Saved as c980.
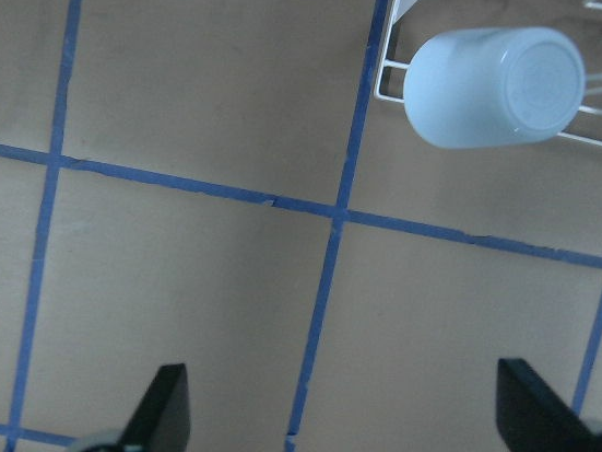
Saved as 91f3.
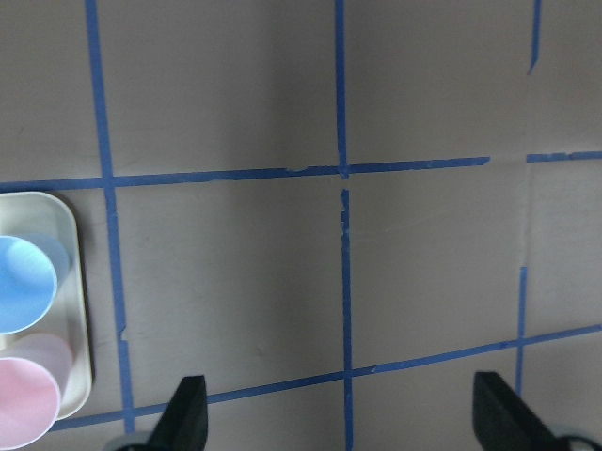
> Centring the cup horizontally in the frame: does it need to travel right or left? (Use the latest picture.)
right
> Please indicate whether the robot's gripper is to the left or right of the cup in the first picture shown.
left
